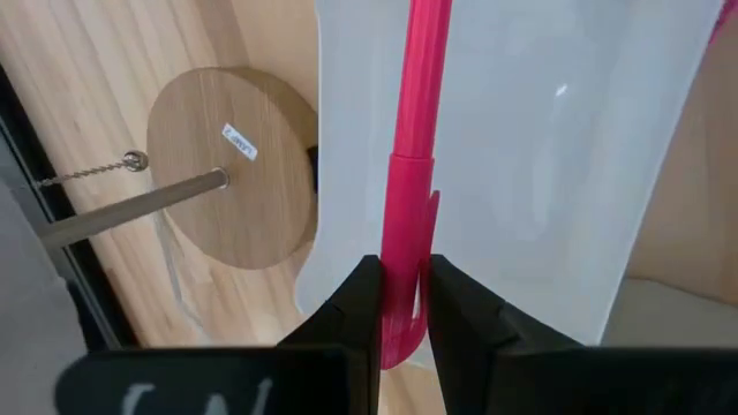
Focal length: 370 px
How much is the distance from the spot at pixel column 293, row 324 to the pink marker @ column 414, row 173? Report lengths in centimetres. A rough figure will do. 26
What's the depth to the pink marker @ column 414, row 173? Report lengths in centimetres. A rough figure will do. 9
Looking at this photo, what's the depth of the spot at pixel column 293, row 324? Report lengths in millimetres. 320
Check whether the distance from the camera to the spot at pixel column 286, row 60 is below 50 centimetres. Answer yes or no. Yes
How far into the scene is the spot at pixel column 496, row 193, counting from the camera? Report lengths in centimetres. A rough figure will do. 22
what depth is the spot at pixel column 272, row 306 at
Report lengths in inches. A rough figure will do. 13
